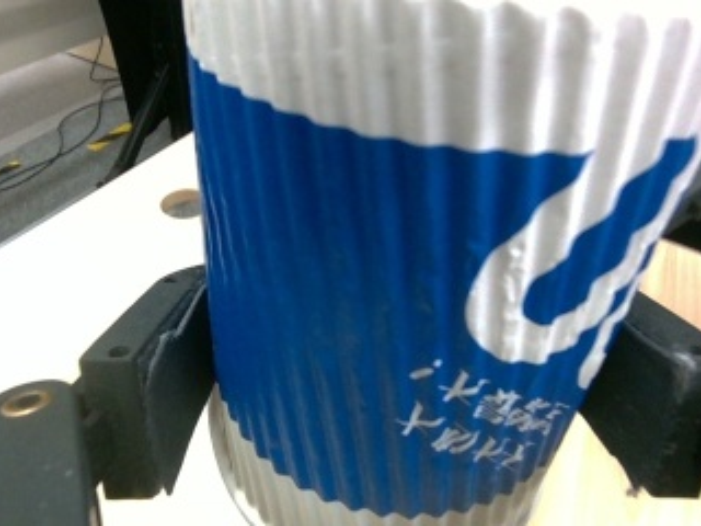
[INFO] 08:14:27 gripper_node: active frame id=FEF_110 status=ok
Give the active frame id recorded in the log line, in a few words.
FEF_110
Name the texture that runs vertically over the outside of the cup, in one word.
Ridges
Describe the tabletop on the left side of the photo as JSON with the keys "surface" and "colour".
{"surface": "table", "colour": "white"}
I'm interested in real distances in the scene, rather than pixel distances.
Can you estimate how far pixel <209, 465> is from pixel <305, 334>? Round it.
11 inches
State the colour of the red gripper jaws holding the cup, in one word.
Black
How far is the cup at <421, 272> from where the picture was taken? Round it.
2 inches
